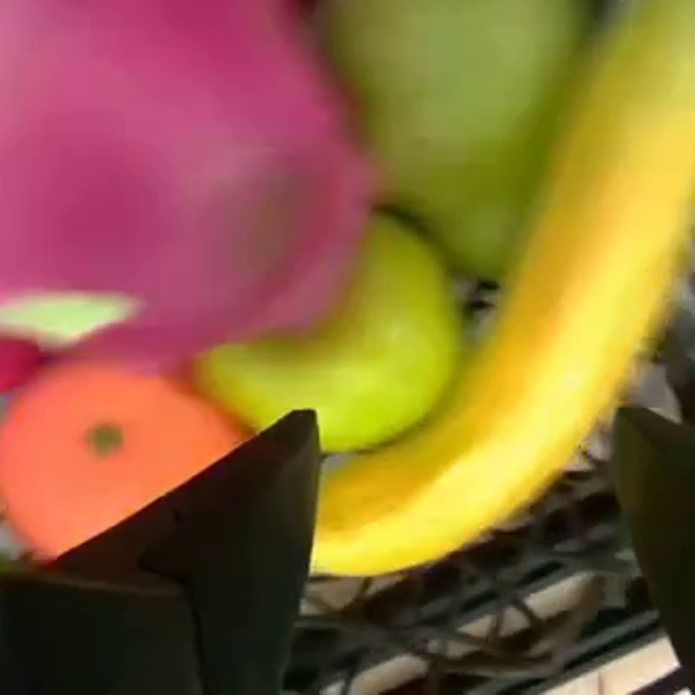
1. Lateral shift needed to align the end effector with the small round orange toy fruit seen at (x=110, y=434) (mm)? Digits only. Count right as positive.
-90
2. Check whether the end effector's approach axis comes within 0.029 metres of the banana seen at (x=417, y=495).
no
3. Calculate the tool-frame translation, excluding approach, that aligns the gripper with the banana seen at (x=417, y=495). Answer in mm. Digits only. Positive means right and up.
-6, -46
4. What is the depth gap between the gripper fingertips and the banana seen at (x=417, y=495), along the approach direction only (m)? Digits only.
0.05
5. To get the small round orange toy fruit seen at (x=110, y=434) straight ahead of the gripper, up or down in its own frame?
down
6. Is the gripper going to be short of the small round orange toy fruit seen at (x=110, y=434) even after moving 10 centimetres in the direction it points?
no
